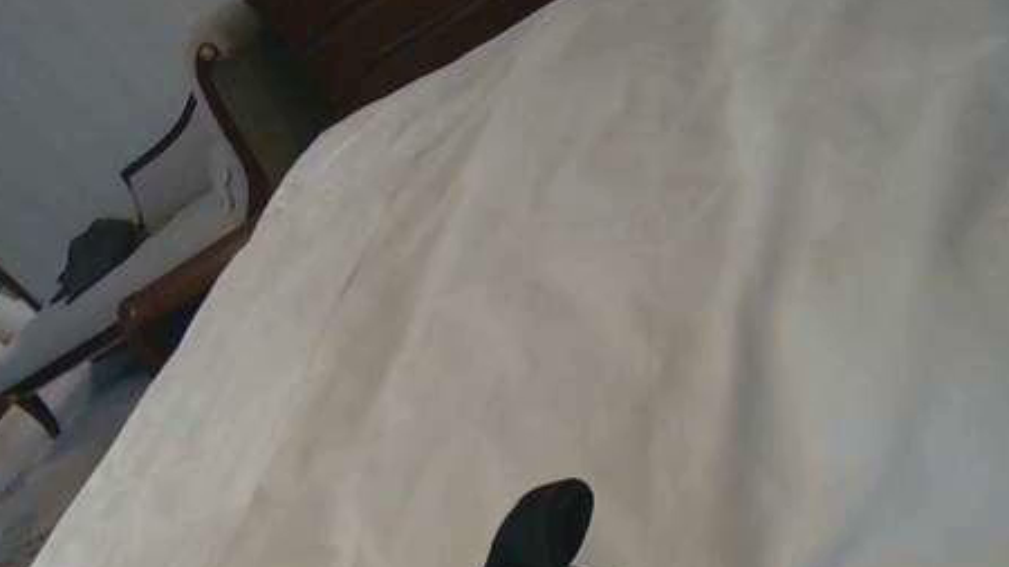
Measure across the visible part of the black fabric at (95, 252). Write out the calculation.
Physical size ≈ 40.0 cm
Opposite edges: (59, 285), (130, 223)
Size in pixels = √((130 − 59)² + (285 − 223)²) = 94 px
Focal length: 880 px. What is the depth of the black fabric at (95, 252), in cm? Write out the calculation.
Distance from the camera = focal length × physical size ÷ size in pixels = 880 × 40.0 ÷ 94 = 374.5 cm
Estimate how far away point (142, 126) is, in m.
3.583
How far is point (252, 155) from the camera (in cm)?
283.8
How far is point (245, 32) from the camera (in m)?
2.736
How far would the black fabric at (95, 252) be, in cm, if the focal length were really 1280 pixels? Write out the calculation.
Distance from the camera = focal length × physical size ÷ size in pixels = 1280 × 40.0 ÷ 94 = 544.7 cm
